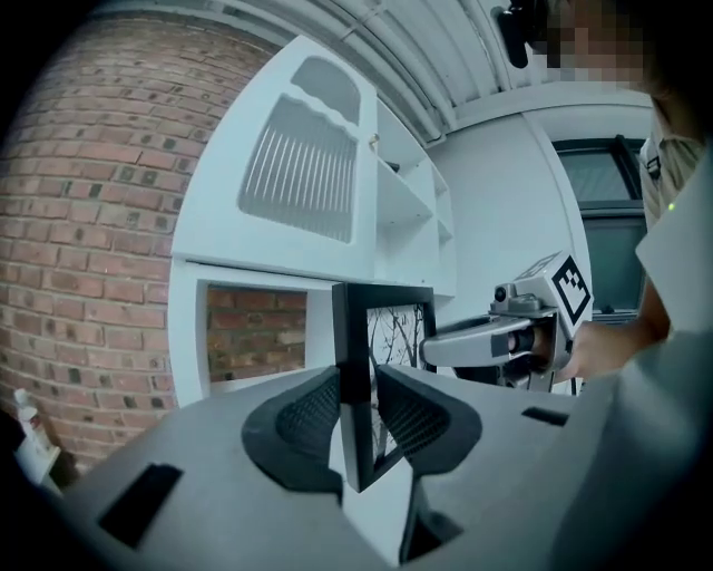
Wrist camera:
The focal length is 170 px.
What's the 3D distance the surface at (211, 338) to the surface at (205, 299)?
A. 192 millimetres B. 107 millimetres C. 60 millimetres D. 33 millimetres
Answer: B
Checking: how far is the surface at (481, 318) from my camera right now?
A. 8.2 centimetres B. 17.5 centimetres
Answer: B
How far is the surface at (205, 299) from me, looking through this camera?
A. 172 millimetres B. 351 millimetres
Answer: B
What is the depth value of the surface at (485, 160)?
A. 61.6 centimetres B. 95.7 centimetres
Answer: B
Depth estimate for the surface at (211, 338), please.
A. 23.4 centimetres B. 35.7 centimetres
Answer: B
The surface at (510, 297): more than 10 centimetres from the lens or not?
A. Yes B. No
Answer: A
